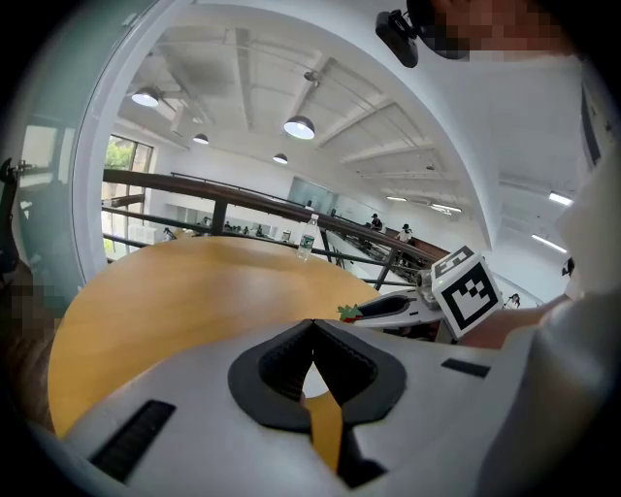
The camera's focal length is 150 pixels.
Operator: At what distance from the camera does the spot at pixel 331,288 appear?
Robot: 545 millimetres
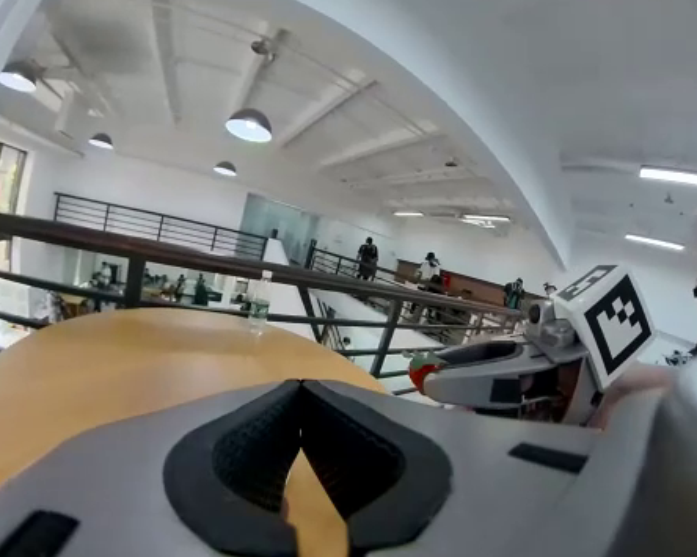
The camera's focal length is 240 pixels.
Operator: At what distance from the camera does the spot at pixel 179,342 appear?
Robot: 548 millimetres
